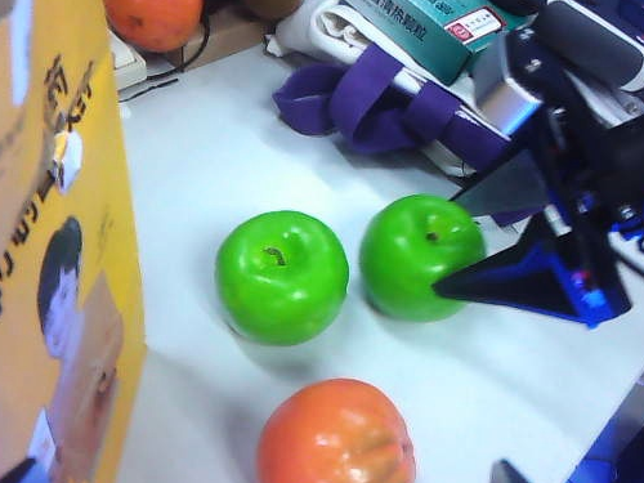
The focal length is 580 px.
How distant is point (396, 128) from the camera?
469mm

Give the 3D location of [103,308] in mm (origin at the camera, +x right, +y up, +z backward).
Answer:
(-85, -26, -229)

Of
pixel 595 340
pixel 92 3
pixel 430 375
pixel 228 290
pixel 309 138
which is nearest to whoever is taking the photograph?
pixel 92 3

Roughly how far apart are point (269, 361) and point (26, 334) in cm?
21.9

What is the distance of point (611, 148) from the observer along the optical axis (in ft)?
0.967

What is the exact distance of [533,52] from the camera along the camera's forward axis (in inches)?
11.26

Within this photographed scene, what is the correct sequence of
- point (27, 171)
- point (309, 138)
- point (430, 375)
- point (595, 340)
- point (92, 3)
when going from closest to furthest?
1. point (27, 171)
2. point (92, 3)
3. point (430, 375)
4. point (595, 340)
5. point (309, 138)

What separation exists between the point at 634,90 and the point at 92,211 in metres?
0.509

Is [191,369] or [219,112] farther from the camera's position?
[219,112]

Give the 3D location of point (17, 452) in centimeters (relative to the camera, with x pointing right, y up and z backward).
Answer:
(-8.1, -5.6, -15.6)

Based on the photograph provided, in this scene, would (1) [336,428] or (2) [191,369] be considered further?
(2) [191,369]

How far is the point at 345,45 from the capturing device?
0.473 m

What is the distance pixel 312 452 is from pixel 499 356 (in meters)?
0.179

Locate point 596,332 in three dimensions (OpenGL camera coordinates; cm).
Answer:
(19.5, -6.5, -41.6)

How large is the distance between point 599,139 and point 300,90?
10.13 inches

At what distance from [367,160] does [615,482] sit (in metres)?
1.060

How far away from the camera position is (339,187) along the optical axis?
46.3 cm

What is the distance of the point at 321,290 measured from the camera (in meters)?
0.325

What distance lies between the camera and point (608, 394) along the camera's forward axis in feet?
1.267

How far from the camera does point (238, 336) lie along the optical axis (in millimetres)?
366

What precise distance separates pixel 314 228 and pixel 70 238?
0.598 ft

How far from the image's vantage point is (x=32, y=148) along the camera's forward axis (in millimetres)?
137

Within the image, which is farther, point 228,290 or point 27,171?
point 228,290
